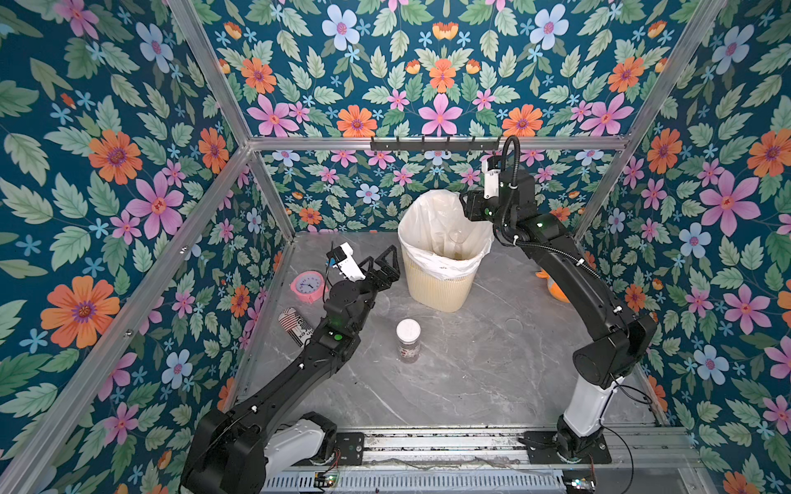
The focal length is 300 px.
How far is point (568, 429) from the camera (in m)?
0.656
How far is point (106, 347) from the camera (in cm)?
51.4
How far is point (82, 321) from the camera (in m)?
0.508
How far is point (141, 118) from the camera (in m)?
0.614
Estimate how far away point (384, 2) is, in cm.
68.7
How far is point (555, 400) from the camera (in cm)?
83.0
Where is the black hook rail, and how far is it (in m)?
(398, 145), 0.945 m
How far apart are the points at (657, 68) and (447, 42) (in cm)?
56.6
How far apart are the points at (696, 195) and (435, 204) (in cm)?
65.9
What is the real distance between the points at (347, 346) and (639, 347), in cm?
50.5
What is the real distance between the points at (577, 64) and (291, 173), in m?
0.922
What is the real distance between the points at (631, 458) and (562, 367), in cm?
25.0
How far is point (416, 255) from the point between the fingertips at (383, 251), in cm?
8.7
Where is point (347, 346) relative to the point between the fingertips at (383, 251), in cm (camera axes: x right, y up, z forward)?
-5.1, -19.2, -16.0
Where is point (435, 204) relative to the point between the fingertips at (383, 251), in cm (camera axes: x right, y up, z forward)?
13.9, 15.1, 18.2
